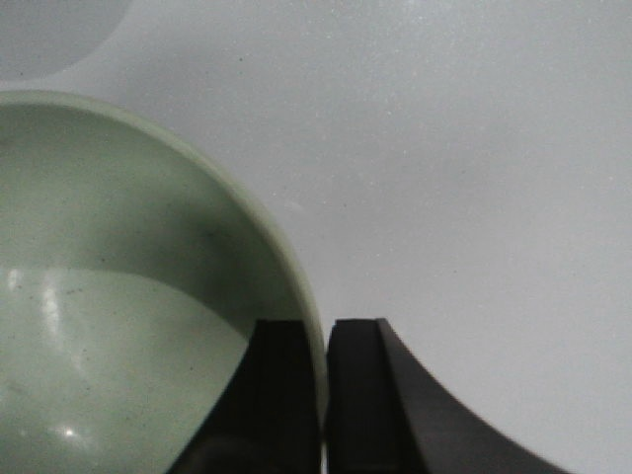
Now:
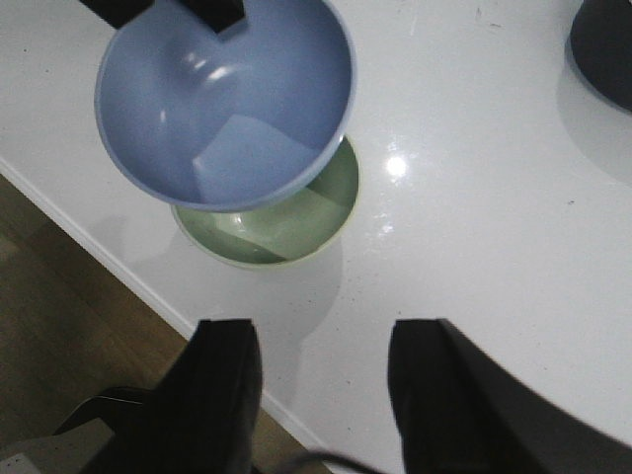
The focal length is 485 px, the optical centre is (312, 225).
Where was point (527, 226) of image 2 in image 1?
[629, 318]
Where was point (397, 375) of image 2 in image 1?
on the gripper
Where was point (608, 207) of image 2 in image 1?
out of view
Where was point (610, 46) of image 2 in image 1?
out of view
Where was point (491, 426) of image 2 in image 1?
on the gripper
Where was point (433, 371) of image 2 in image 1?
on the gripper
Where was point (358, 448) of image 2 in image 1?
out of view
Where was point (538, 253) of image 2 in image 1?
out of view
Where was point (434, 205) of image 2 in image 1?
[471, 281]
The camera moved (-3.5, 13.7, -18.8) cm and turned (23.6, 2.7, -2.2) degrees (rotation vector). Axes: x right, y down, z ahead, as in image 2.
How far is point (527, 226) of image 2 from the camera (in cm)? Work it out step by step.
Match in image 1: (629, 318)
Lens distortion: small
Without the rotation = (629, 318) rotated by (-23.6, -2.7, 2.2) degrees = (645, 565)
Shift in y = 565 - 226 = 339 px
Pixels from centre = 565 - 225 = 340 px
Depth = (focal length · move down - pixels from centre · move ahead) / shift = (485 · 13.7 - 340 · (-18.8)) / 339 = (6644.5 - (-6392)) / 339 = 13036.5 / 339 = 38.5 cm
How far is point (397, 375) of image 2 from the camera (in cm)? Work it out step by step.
Match in image 1: it moves with the camera, so can't triangulate
Depth ≈ 10.2 cm
